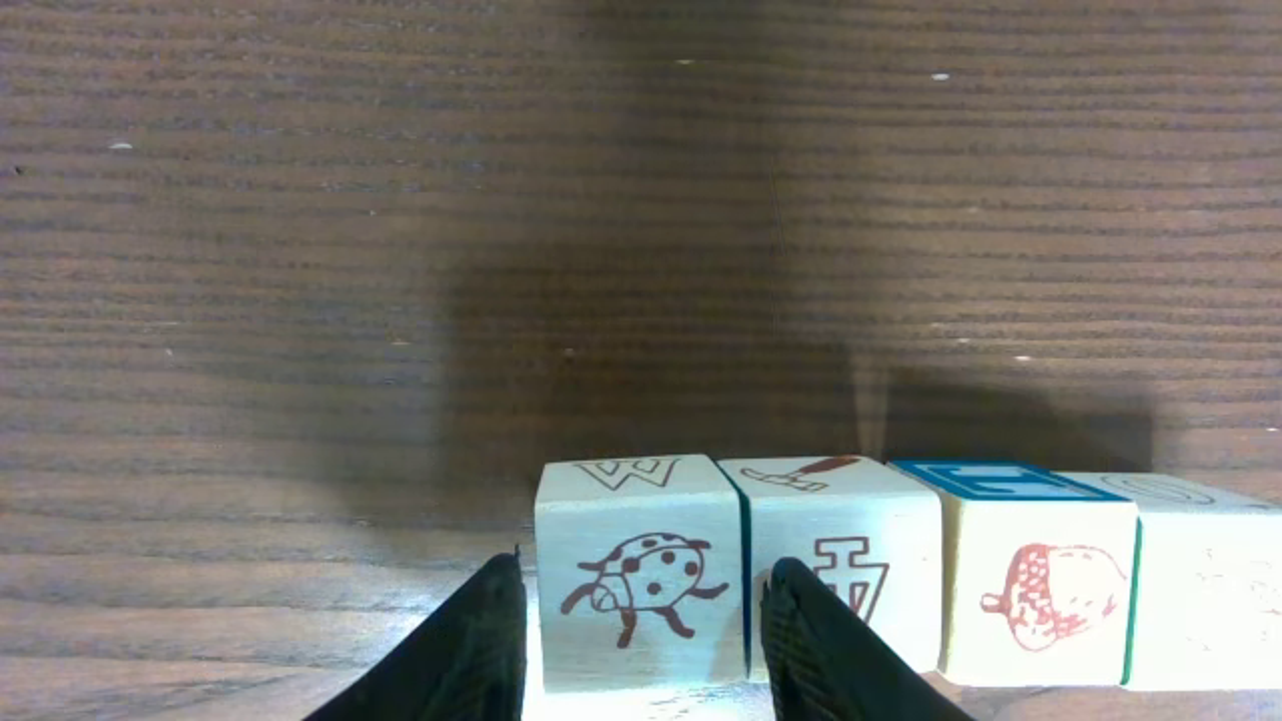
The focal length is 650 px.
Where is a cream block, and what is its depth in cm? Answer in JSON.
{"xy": [633, 513], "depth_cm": 9.1}
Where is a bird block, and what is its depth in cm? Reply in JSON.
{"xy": [844, 517], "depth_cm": 9.6}
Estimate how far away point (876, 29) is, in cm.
12.4
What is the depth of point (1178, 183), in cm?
13.2
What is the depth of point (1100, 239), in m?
0.13
